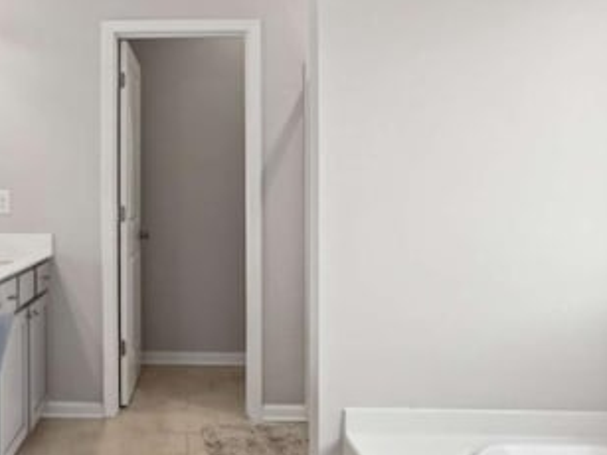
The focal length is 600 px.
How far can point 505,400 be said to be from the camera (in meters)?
1.97

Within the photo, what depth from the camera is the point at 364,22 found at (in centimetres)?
183

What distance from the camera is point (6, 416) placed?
2.23 meters

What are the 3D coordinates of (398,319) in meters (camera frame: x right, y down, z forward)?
(0.26, 0.27, 1.91)

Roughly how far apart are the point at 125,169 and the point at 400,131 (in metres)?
1.79

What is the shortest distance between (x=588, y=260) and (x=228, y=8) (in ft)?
6.61

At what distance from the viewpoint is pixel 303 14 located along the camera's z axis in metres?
3.11

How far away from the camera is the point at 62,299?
2.95 metres

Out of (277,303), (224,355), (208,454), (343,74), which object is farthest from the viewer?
(224,355)

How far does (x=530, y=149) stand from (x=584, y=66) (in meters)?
0.29

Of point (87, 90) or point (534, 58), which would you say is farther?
point (87, 90)

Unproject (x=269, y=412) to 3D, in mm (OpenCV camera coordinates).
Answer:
(-197, 948, 3168)

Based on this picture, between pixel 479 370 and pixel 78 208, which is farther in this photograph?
pixel 78 208

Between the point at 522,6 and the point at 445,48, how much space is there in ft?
0.82

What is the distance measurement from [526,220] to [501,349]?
1.27ft

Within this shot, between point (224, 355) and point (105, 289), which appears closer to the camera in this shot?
point (105, 289)

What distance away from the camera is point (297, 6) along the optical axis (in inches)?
123

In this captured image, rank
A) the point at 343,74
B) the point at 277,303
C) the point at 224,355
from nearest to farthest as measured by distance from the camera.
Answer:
the point at 343,74
the point at 277,303
the point at 224,355

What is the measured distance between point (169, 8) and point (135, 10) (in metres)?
0.18

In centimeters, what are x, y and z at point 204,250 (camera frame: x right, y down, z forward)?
(-72, 16, 424)

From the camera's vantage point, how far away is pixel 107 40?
291 centimetres

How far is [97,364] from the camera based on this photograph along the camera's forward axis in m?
3.02

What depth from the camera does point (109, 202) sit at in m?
2.96
